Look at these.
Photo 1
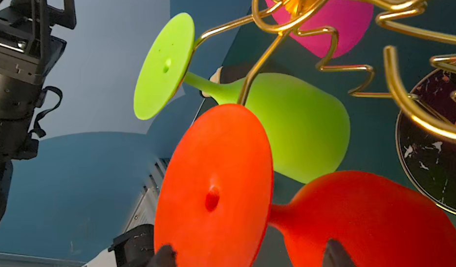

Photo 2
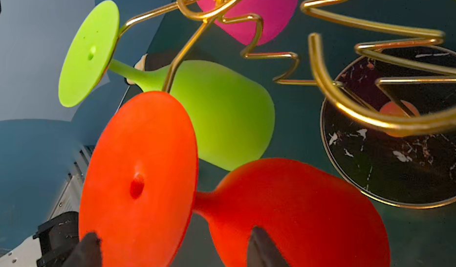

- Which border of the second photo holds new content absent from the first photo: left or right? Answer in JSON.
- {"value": "right"}
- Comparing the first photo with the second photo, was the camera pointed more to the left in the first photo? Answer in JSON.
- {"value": "yes"}
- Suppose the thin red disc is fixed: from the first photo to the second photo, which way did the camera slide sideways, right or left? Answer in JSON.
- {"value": "right"}
